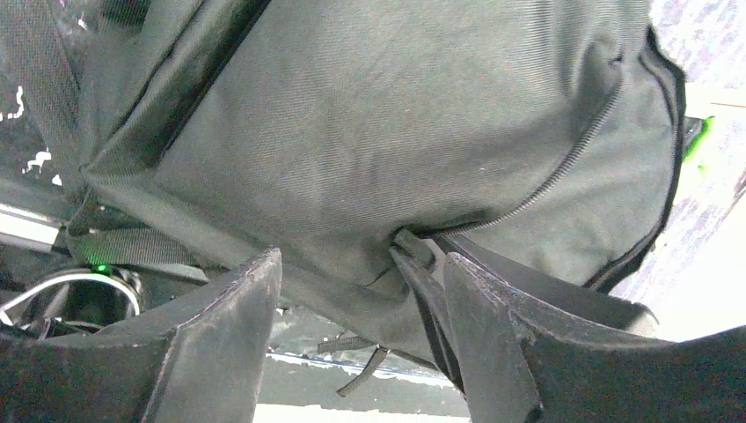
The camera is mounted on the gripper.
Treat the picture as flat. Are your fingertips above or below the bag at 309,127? below
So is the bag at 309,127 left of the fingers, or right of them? left
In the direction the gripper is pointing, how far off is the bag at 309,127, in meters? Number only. 0.058
